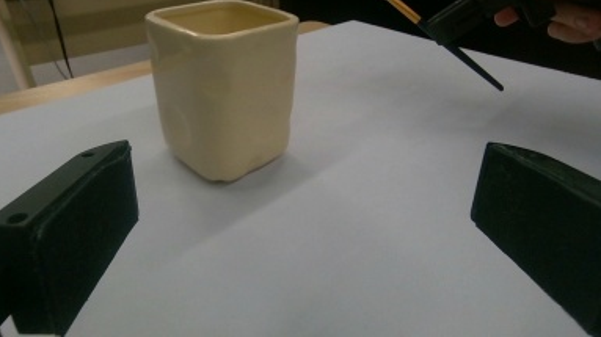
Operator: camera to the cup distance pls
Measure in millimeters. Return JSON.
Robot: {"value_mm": 203}
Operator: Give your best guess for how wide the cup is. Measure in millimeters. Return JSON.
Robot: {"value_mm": 99}
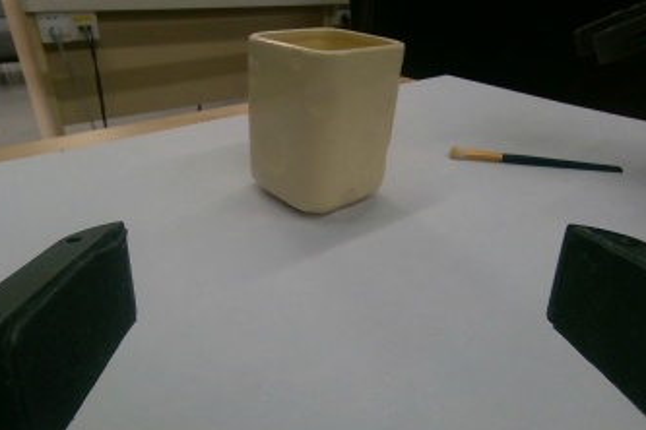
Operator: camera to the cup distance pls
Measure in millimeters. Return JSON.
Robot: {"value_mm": 256}
